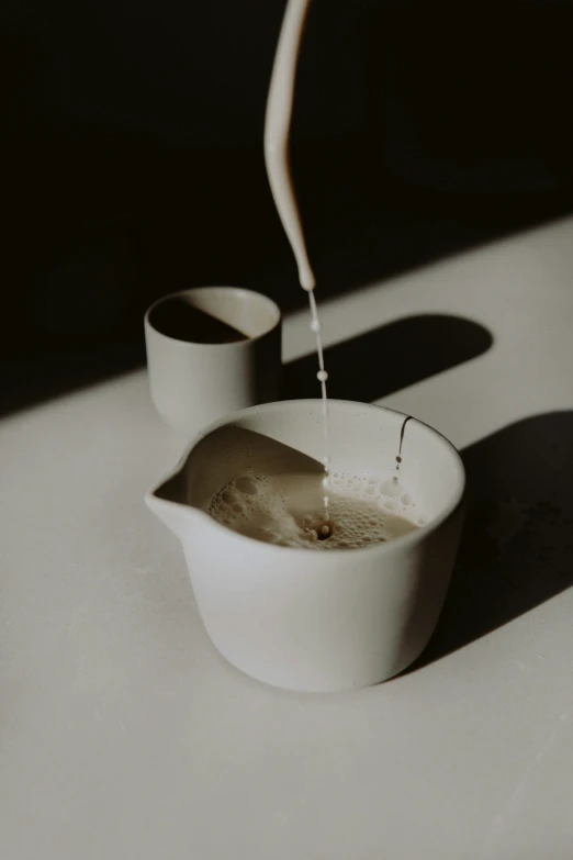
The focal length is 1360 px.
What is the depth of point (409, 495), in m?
0.590
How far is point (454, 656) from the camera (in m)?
0.566
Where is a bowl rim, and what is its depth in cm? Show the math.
Pixel: (338, 551)
Endpoints: (167, 472), (463, 496)
Apparent size = √((463 − 167)² + (496 − 472)²) = 297 px
True size ≈ 11.0 cm
Distance = focal length × true size ÷ apparent size = 1360 × 11.0 ÷ 297 = 50.4 cm
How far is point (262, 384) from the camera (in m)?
0.691
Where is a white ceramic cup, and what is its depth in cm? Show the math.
Pixel: (317, 584)
Endpoints: (243, 411), (388, 677)
Apparent size = √((388 − 243)² + (677 − 411)²) = 303 px
True size ≈ 11.5 cm
Distance = focal length × true size ÷ apparent size = 1360 × 11.5 ÷ 303 = 51.6 cm
